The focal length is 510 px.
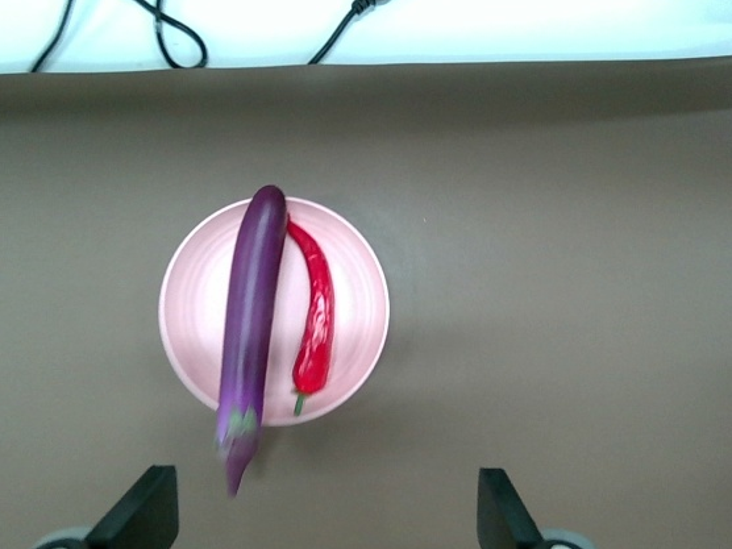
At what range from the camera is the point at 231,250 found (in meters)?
0.457

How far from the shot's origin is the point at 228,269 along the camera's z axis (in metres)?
0.457

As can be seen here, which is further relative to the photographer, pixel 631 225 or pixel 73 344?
pixel 631 225

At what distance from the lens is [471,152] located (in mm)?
480

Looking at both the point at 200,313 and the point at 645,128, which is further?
the point at 645,128

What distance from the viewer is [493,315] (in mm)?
474

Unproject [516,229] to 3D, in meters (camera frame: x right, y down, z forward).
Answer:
(0.141, -0.042, 0.479)

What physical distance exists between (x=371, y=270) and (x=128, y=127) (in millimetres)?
258

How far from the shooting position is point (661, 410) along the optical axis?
18.91 inches

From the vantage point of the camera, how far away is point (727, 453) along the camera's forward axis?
482 mm

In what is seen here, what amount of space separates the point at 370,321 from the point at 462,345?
0.090m

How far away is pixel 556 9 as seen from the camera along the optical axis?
49.2 centimetres

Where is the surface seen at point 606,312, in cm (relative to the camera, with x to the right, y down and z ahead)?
(22.7, 3.6, 48.0)

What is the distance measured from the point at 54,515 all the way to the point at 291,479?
0.211 meters

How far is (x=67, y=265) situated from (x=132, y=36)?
0.219 metres

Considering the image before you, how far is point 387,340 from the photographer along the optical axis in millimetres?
468

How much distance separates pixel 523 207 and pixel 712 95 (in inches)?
8.61

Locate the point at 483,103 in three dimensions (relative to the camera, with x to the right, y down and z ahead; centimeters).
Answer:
(11.1, -16.1, 48.3)

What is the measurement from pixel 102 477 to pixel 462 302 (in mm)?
361

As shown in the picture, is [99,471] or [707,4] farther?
[707,4]

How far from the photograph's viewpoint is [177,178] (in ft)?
1.522
